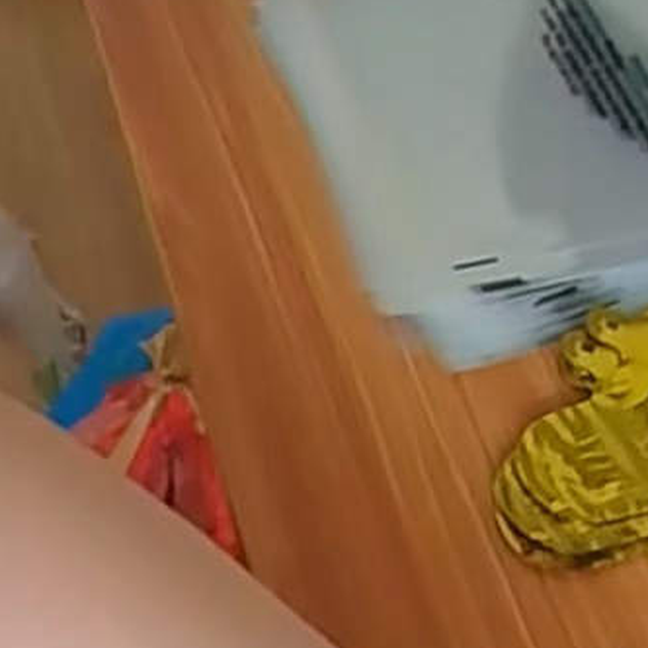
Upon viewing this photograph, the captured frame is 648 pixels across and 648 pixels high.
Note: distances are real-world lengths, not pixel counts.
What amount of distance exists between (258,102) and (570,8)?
137 mm

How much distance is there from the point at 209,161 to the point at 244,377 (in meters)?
0.094

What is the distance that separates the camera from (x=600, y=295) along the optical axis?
1.394 feet

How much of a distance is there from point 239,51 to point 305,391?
0.169 metres

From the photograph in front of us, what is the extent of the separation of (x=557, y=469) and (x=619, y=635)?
2.08 inches

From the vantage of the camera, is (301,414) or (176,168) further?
(176,168)

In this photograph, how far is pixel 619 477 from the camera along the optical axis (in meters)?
0.380

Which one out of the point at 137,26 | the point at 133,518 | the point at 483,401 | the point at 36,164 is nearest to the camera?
the point at 133,518

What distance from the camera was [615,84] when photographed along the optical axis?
491mm

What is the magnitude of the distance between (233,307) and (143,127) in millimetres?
96

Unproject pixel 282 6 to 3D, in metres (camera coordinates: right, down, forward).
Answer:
(-0.017, -0.132, 0.531)

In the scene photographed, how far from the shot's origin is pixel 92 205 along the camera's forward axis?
1.792m

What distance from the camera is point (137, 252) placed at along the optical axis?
70.90 inches

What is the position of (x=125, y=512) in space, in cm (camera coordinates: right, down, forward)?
(-4.8, 4.6, 32.2)

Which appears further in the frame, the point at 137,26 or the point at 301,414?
the point at 137,26

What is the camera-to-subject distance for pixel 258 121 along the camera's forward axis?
0.489 metres

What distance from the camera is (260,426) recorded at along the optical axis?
41.9 centimetres

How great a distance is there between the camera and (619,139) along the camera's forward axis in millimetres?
472

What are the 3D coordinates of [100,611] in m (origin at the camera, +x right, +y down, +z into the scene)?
(-0.051, 0.066, 0.307)

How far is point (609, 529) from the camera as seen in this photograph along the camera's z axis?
0.370 meters

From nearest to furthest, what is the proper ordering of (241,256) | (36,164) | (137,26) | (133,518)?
1. (133,518)
2. (241,256)
3. (137,26)
4. (36,164)

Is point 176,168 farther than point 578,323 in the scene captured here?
Yes

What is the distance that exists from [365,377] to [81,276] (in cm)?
148.2
